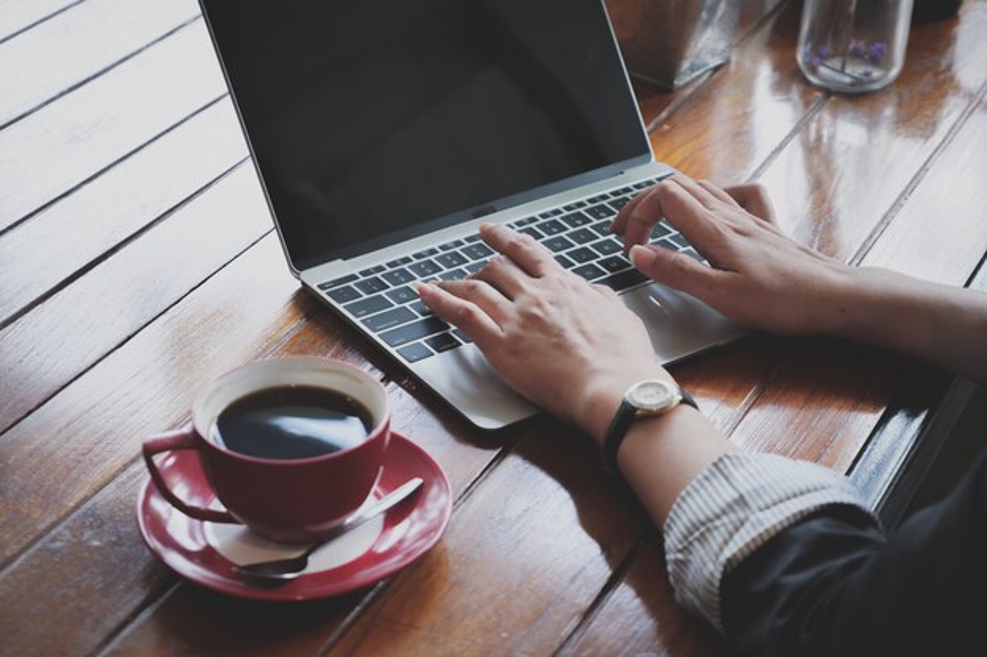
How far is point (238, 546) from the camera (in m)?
0.738
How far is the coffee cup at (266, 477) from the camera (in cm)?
71.0
